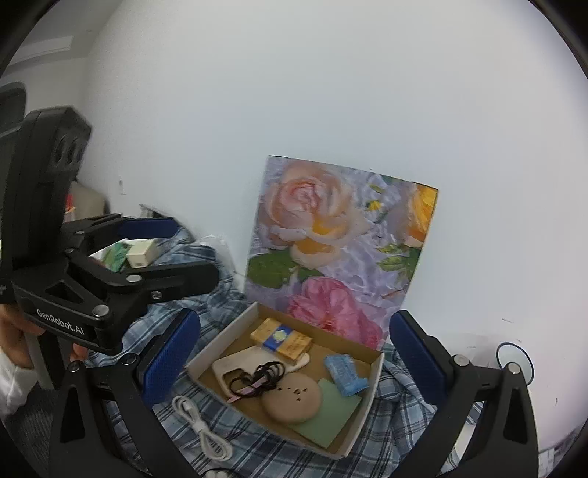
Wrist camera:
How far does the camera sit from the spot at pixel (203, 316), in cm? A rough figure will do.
approximately 39 cm
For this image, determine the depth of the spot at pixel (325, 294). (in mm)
approximately 364 mm
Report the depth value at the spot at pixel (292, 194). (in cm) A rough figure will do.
approximately 37 cm
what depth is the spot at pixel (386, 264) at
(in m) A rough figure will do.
approximately 0.31 m
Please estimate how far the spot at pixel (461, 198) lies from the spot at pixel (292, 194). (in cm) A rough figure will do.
approximately 28 cm
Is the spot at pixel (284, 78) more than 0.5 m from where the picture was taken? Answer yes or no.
no
